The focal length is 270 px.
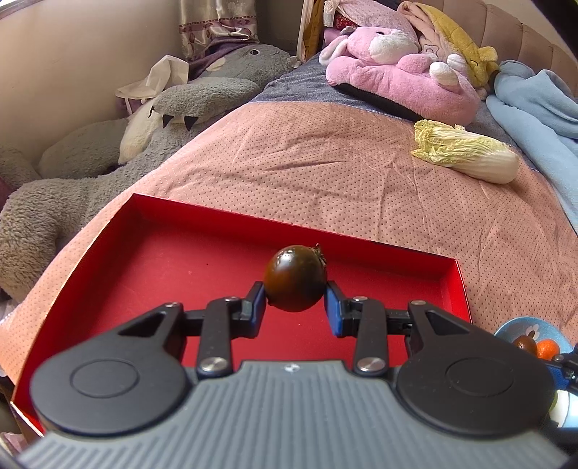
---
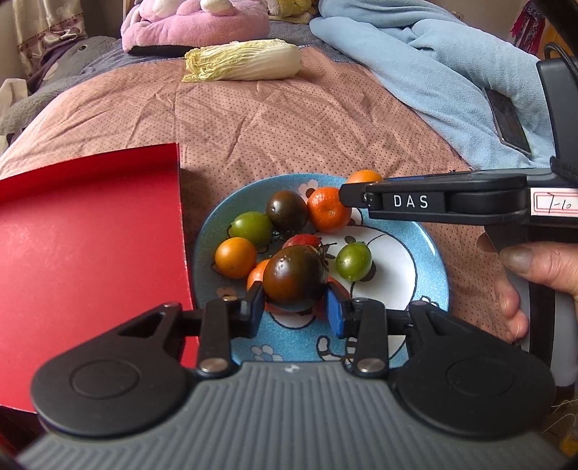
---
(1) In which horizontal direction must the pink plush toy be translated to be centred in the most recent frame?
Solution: right
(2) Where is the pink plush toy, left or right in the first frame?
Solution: right
